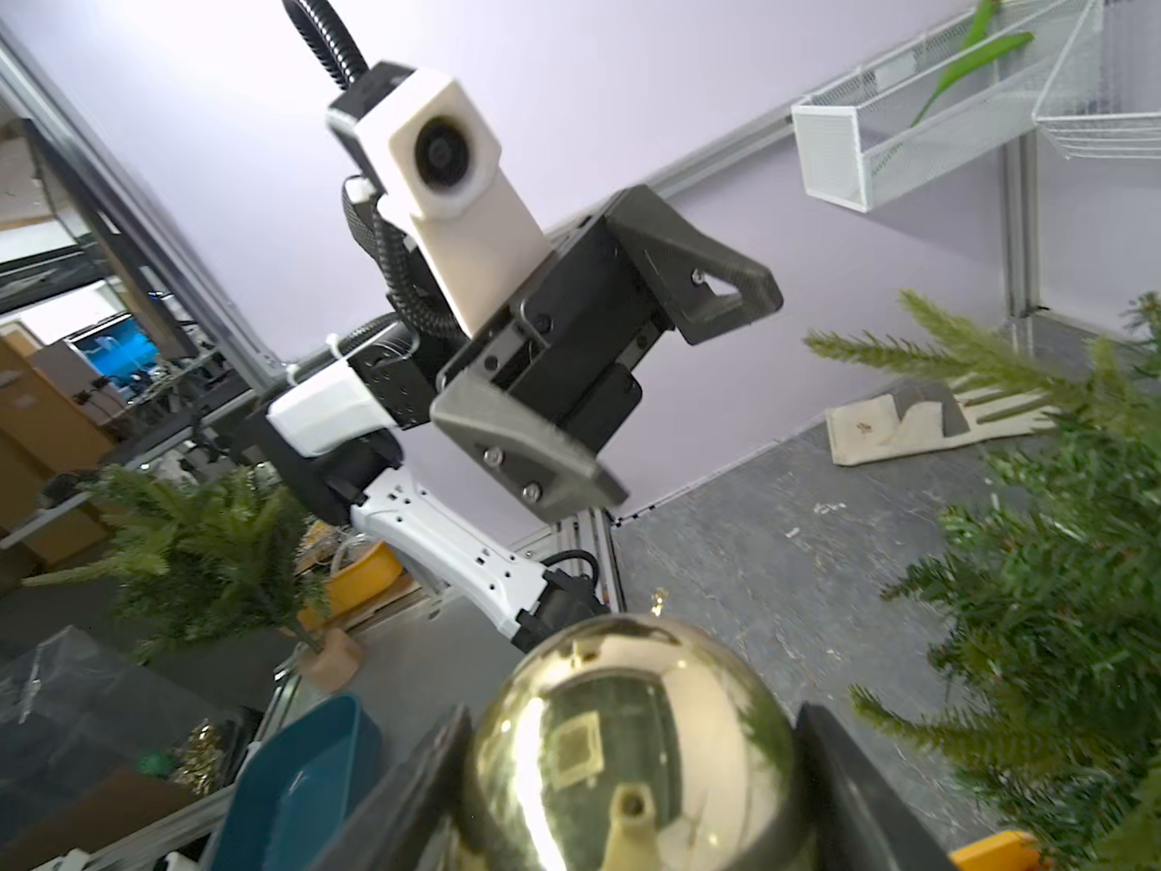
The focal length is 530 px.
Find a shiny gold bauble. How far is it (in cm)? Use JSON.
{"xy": [631, 812], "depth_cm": 7.0}
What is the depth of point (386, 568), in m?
0.85
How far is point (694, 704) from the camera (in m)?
0.08
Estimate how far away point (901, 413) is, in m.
0.72
